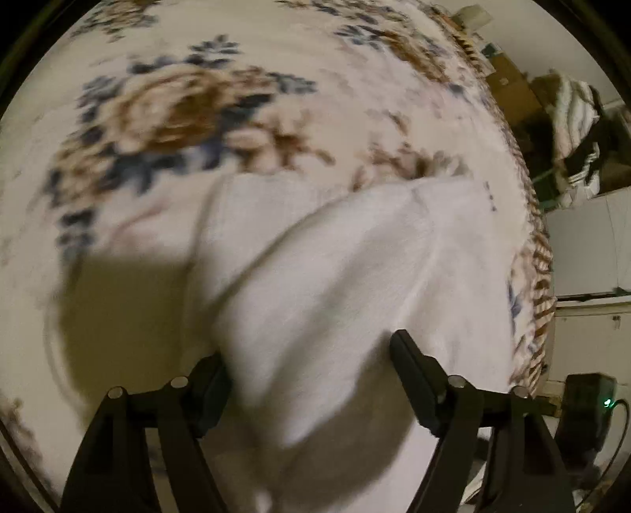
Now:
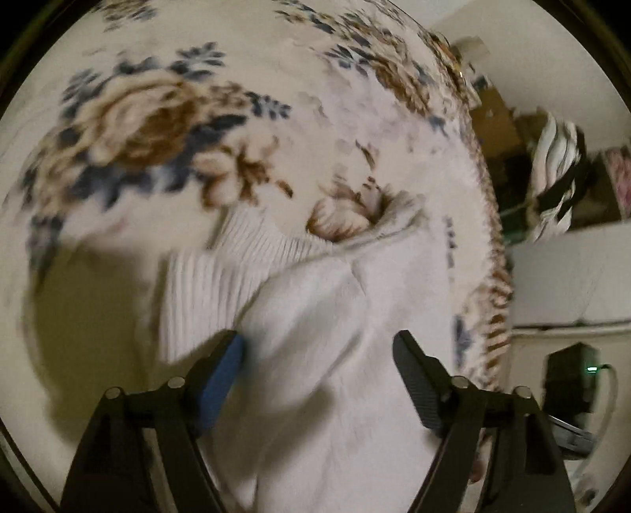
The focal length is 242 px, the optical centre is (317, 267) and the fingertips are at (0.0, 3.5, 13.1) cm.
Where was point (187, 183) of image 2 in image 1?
[224, 160]
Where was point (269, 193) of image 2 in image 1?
[310, 162]
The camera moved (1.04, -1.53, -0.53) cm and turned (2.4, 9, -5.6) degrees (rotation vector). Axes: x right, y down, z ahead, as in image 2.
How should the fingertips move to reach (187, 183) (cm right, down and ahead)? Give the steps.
Match in image 1: (224, 160)
Lens distortion: too large to triangulate
Estimated depth ≈ 13.1 cm
Right of the camera ≈ -8.2 cm
Down from the camera ≈ -5.3 cm
From the fingertips = (right, down, depth) - fingertips = (-8.2, -5.3, 13.1) - (0.0, 3.5, 13.1) = (-8.2, -8.8, 0.0) cm
Between the fingers? no
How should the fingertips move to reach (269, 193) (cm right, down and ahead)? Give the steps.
Match in image 1: (310, 162)
Lens distortion: too large to triangulate
Estimated depth ≈ 16.0 cm
Right of the camera ≈ -3.3 cm
Down from the camera ≈ -5.1 cm
From the fingertips = (right, down, depth) - fingertips = (-3.3, -5.1, 16.0) - (0.0, 3.5, 13.1) = (-3.3, -8.6, 2.9) cm
Between the fingers? no
